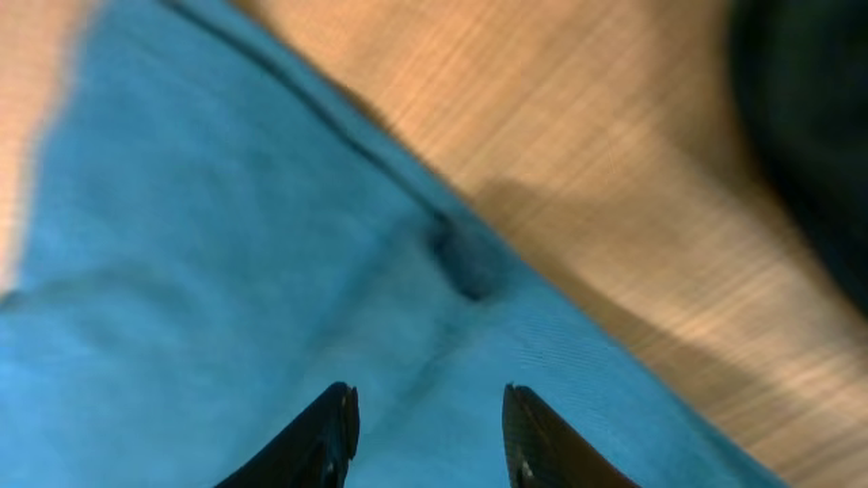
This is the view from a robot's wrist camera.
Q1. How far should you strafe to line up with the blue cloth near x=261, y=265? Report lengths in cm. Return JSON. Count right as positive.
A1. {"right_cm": -6.9}

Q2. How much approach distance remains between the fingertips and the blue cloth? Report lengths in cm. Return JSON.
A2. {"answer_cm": 8.6}

